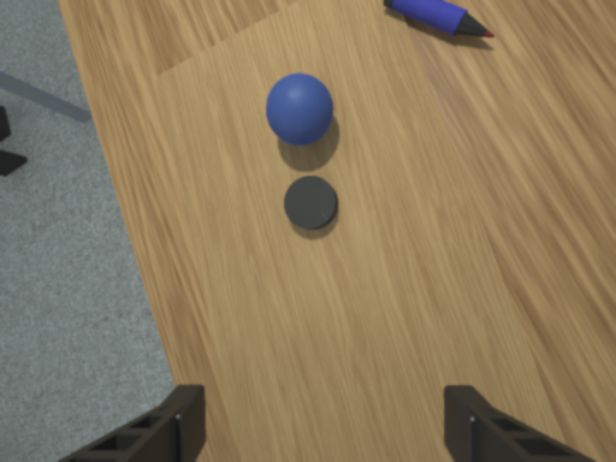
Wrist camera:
Input: What distance separates the cap at pixel column 311, row 202 from the marker at pixel column 440, row 16?
Output: 180 mm
Input: The ball at pixel column 300, row 108: less than 160 mm from camera?
Output: No
Input: the camera and the marker at pixel column 440, row 16 less than 360 mm apart?
Output: Yes
Input: Estimate depth: the cap at pixel column 311, row 202.
Output: 266 mm
Input: Say the depth of the spot at pixel column 477, row 76.
Output: 253 mm
